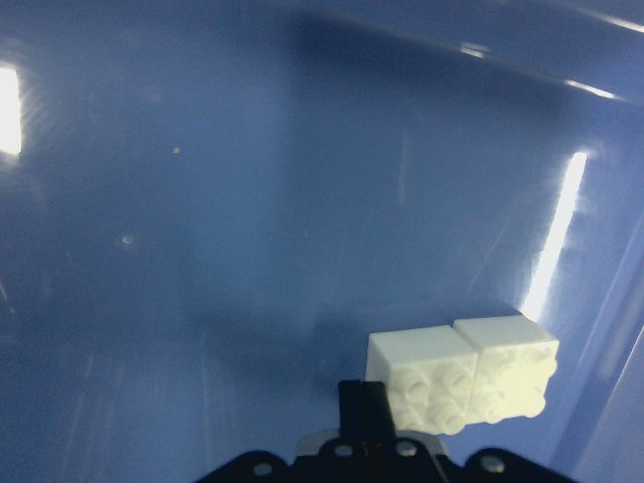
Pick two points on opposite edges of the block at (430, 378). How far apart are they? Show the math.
True span: about 3.6 cm
Opposite edges: (366, 372), (473, 383)
Apparent span = sqrt((473 - 366)^2 + (383 - 372)^2) = 108 px
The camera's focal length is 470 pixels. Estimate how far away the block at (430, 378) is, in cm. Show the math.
Distance from the camera = focal length * true span / apparent span = 470 * 3.6 / 108 = 15.7 cm
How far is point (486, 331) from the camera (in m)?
0.168
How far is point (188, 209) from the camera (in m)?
0.134
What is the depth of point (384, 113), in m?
0.139
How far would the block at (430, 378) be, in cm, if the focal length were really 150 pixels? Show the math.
Distance from the camera = focal length * true span / apparent span = 150 * 3.6 / 108 = 5.0 cm
